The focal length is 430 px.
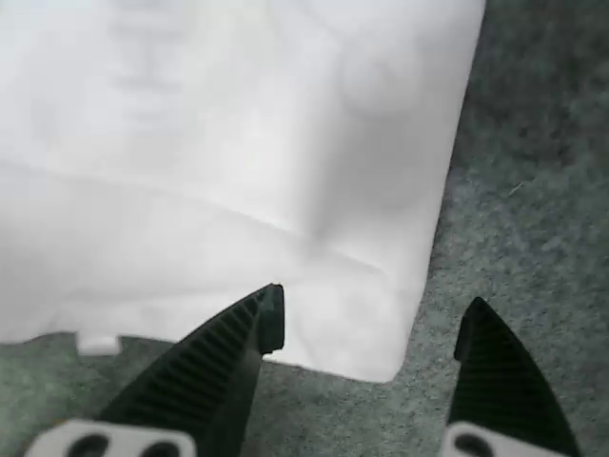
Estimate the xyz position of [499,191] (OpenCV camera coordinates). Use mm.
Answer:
(68, -14, 159)

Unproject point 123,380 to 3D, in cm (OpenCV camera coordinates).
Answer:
(-8.9, 7.1, 20.1)

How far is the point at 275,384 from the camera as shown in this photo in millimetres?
201

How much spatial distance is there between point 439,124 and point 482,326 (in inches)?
2.88

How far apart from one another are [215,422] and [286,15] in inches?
4.64

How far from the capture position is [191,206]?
0.163 metres

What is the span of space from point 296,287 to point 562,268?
0.352 feet

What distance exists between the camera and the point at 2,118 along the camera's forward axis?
15.0 cm

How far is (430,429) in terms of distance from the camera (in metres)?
0.215

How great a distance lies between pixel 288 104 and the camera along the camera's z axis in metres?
0.147

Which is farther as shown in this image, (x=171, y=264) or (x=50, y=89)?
(x=171, y=264)

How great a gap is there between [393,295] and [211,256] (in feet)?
0.251

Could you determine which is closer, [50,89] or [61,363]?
[50,89]

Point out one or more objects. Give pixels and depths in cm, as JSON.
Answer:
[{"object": "white shirt", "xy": [238, 144], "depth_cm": 15.3}]

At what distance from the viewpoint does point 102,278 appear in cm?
17.7

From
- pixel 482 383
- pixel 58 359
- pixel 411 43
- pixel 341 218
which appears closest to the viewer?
pixel 482 383

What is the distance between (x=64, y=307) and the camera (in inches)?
7.21

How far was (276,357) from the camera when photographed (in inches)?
7.64
